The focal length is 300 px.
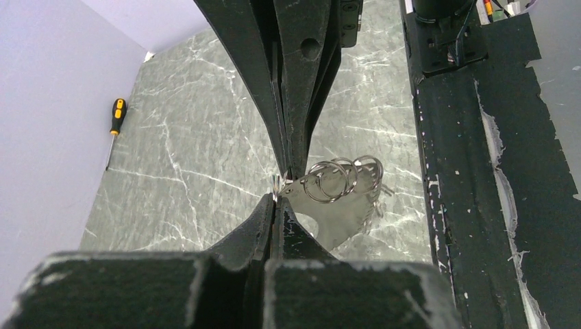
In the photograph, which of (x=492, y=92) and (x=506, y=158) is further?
(x=492, y=92)

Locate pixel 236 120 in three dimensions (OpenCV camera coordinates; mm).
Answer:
(-94, -82, 524)

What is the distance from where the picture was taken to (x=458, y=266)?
27.4 centimetres

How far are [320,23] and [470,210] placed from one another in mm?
261

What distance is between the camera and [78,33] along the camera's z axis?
71.0 centimetres

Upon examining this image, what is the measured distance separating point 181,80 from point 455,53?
0.565 metres

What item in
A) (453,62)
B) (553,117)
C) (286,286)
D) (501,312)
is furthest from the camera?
(453,62)

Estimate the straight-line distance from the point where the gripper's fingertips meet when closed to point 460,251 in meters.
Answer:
0.221

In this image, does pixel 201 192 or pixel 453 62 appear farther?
pixel 201 192

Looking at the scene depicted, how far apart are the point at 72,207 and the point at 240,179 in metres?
0.448

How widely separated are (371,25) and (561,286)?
386mm

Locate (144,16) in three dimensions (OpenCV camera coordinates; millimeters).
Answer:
(-378, -390, 760)

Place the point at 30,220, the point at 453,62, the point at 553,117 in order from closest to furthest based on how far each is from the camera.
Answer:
1. the point at 553,117
2. the point at 453,62
3. the point at 30,220

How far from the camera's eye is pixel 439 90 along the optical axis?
0.347 m

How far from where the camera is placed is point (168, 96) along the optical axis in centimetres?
68.8

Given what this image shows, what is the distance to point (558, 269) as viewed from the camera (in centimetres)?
23.7

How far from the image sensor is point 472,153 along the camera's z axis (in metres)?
0.304

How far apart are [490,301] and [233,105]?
0.464 meters

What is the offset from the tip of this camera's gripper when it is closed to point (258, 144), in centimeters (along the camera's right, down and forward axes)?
(-4.4, -5.3, 32.4)

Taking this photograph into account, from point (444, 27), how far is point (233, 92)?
359mm

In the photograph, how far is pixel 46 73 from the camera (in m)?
0.639

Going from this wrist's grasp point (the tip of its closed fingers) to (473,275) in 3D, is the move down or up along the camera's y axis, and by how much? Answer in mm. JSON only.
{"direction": "down", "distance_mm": 81}

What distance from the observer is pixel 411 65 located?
38.1 centimetres

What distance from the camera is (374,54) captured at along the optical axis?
421 mm

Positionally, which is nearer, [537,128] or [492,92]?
[537,128]

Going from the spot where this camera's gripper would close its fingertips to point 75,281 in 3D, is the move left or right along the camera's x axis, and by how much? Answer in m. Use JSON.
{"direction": "left", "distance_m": 0.017}

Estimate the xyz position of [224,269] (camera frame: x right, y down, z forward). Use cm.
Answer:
(-0.9, 1.4, 4.0)
